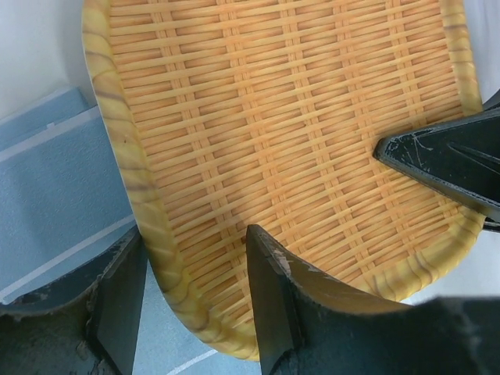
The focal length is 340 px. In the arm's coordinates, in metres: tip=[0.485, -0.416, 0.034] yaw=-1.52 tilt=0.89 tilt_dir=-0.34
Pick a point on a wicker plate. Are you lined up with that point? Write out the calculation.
Wicker plate: pixel (255, 91)
Spot straight below the gripper: (196, 230)
Error right in the image ≈ 0.029 m
Error up in the image ≈ 0.062 m
Image right, in the arm's axes = (cos(yaw), sin(yaw)) = (cos(-1.52), sin(-1.52)) = (0.051, -0.999)
Image up, in the arm's axes = (-sin(yaw), cos(yaw)) = (0.999, 0.051)
Move = error right × image right + error up × image up = 0.029 × (0.051, -0.999) + 0.062 × (0.999, 0.051) = (0.063, -0.026) m
Target = tip + move = (0.485, -0.416) + (0.063, -0.026) = (0.548, -0.442) m
Distance to move = √(0.063² + (-0.026)²) = 0.068 m
Lined up (within 0.02 m)? 0.068 ≥ 0.02, so no
